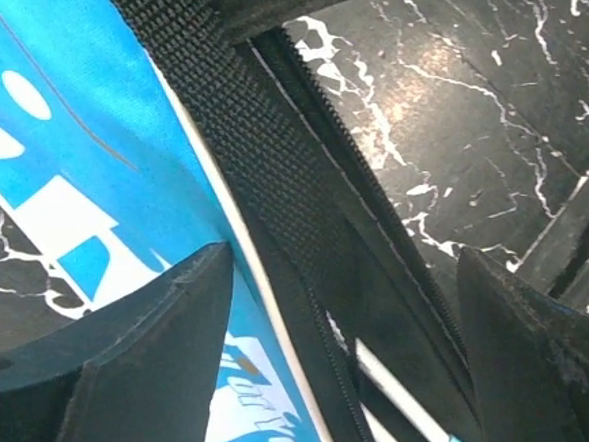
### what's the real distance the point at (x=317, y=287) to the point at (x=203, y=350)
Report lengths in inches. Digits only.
1.7

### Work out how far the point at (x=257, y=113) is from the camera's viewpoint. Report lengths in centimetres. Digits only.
12.9

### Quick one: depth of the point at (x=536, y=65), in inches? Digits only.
12.3

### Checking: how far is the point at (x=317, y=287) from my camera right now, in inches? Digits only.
6.3

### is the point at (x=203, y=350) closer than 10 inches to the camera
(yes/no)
Yes

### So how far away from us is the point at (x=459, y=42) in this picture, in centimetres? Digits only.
30.3

